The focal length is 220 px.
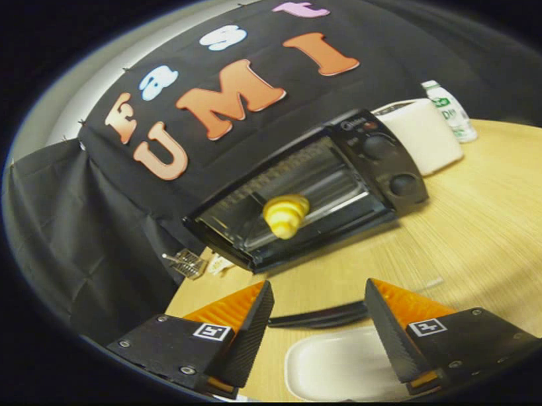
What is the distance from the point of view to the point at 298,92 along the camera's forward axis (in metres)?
0.690

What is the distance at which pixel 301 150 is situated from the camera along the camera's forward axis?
265 millimetres

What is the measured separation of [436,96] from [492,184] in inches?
10.60

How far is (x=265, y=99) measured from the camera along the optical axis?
0.722 metres

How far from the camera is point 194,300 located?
0.602m

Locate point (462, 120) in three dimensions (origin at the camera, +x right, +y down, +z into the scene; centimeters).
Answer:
(40.0, -22.0, 29.8)

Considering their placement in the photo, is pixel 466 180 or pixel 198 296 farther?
pixel 198 296

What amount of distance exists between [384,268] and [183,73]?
1.011 m

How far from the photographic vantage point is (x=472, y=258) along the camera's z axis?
0.144 m

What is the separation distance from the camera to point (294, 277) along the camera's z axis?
351 millimetres

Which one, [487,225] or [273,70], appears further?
[273,70]

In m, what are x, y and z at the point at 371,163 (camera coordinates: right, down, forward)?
(0.132, -0.062, 0.262)

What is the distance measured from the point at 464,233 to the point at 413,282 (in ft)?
0.311

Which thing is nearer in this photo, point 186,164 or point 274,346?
point 274,346

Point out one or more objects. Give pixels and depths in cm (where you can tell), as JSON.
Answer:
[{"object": "white plate", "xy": [337, 365], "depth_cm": 14.6}, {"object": "dark cable", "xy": [317, 317]}, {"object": "white roll", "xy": [425, 135], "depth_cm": 30.0}, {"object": "wooden table", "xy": [515, 227]}, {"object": "small bottle", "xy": [449, 111], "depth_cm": 30.8}]

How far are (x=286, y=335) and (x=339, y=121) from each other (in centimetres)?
32.8

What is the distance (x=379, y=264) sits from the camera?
24.9 cm

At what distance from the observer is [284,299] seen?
12.45 inches
